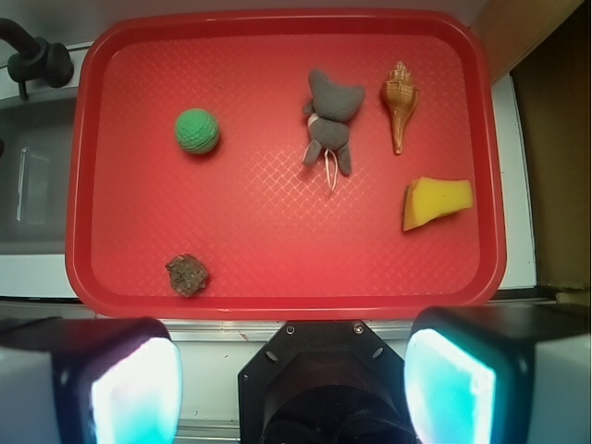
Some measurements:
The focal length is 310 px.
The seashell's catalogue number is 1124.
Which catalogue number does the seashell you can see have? The seashell's catalogue number is 1124.
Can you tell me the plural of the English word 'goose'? Geese
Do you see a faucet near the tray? Yes, a dark one
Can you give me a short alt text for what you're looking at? A red tray on a counter holds a few small objects, including a soft toy and a seashell.
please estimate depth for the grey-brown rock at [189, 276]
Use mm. Around 279 mm
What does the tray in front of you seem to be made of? Red plastic
